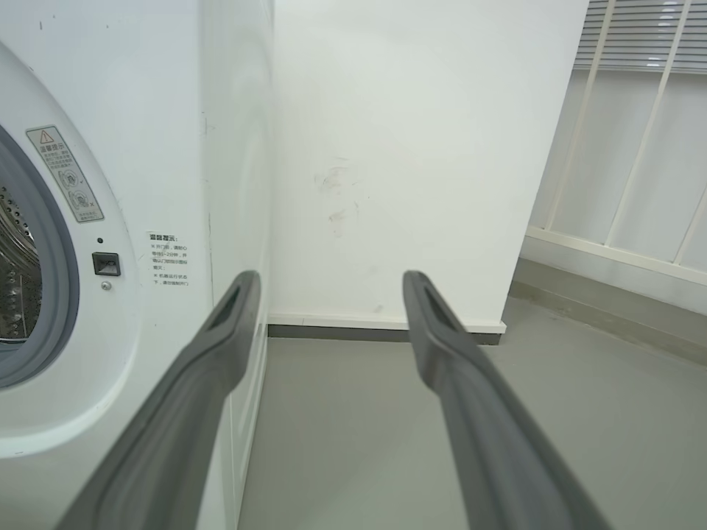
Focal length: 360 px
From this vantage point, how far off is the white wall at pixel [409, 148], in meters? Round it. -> About 0.90 metres.
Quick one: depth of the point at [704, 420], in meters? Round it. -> Approximately 0.93 metres.
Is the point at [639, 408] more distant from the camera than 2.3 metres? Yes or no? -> no
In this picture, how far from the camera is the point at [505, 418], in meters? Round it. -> Looks like 0.07 metres.
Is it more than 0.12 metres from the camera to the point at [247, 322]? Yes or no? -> no
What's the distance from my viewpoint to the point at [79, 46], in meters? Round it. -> Its depth is about 0.23 metres.
